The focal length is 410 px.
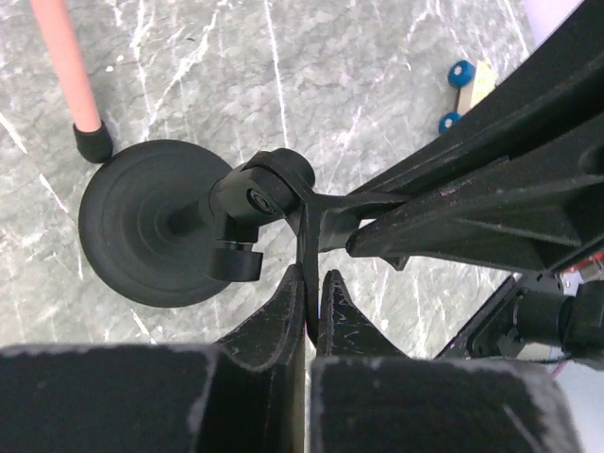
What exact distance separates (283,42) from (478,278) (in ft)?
1.081

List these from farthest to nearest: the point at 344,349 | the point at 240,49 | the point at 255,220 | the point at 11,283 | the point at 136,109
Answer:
the point at 240,49 > the point at 136,109 > the point at 11,283 > the point at 255,220 > the point at 344,349

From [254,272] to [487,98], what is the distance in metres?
0.105

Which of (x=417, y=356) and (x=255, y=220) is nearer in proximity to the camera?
(x=255, y=220)

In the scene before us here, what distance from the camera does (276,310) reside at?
10.2 centimetres

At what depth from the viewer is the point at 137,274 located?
273mm

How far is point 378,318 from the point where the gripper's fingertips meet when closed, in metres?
0.254

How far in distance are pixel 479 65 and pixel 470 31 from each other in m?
0.059

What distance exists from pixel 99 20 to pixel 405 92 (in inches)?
10.78

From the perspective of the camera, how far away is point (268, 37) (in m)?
0.338

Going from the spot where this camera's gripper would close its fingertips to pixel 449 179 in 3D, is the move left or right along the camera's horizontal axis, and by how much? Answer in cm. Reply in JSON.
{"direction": "right", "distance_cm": 4.4}

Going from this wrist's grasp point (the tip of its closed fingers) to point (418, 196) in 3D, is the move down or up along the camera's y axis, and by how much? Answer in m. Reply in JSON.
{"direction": "up", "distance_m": 0.029}

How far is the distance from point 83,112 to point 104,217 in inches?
2.56

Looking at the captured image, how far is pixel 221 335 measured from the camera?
0.310m

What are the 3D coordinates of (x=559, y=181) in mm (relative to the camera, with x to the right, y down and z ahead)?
(71, -12, 106)

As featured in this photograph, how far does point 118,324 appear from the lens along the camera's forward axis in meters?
0.277

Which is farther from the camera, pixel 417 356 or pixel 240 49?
pixel 417 356

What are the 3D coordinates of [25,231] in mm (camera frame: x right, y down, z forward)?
(-164, 3, 255)

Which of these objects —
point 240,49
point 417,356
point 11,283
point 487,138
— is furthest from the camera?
point 417,356

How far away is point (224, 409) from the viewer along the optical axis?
39 millimetres

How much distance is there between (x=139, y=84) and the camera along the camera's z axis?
0.289 meters

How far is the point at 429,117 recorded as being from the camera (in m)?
0.428

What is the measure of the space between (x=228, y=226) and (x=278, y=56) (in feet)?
0.770

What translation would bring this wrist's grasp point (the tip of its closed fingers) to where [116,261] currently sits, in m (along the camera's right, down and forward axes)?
(-0.123, 0.004, 0.118)

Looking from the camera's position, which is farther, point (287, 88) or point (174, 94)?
point (287, 88)

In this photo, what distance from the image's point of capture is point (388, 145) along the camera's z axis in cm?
39.7

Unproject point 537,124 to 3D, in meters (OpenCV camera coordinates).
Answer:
(0.072, -0.031, 0.119)
